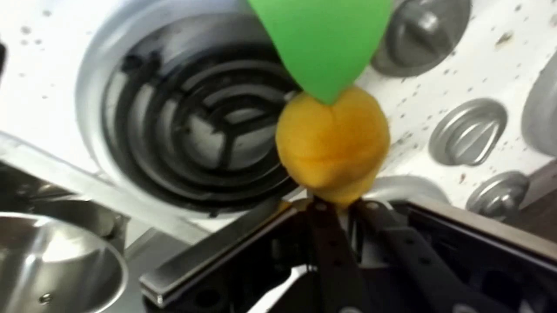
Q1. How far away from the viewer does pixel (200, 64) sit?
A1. I'd estimate 13.9 cm.

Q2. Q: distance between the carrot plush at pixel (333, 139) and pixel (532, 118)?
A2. It's about 18.7 cm.

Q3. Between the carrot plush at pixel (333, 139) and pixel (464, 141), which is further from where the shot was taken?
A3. My answer is pixel (464, 141).

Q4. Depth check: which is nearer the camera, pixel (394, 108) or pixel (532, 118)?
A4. Pixel (394, 108) sits closer.

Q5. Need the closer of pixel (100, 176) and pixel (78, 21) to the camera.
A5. It looks like pixel (78, 21) is nearer.

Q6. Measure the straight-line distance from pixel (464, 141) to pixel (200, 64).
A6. Looks like 18.4 cm.

